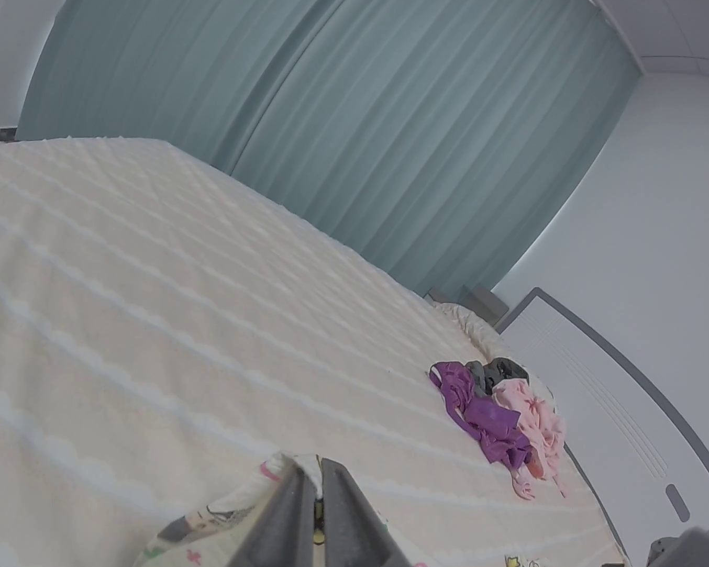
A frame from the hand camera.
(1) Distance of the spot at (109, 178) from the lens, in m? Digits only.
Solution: 0.398
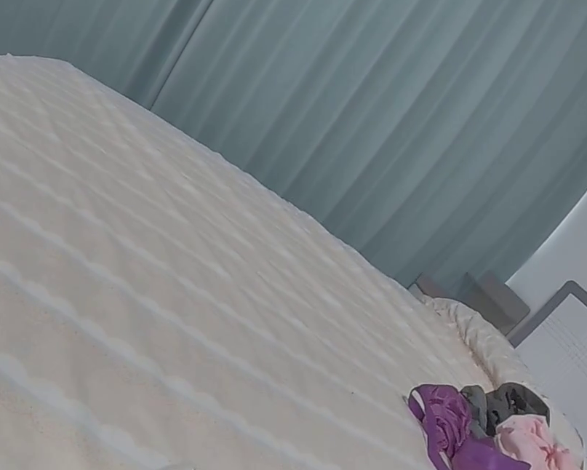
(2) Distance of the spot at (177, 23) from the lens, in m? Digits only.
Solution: 1.240
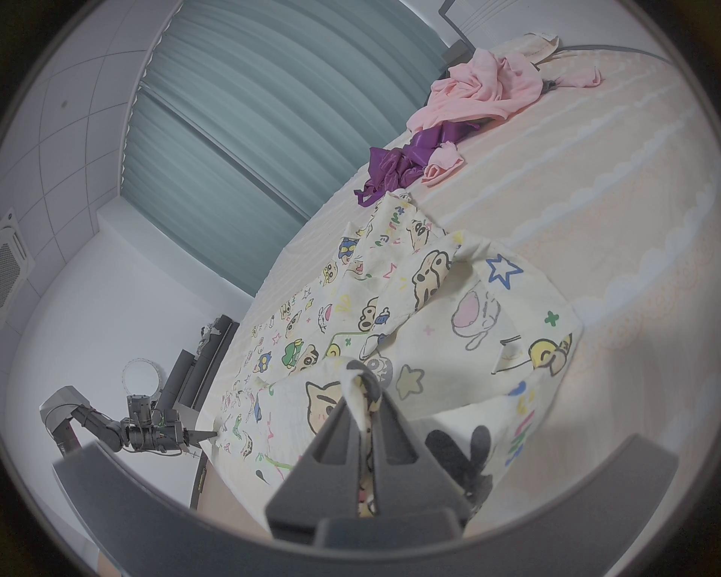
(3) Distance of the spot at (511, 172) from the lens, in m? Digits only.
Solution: 0.154
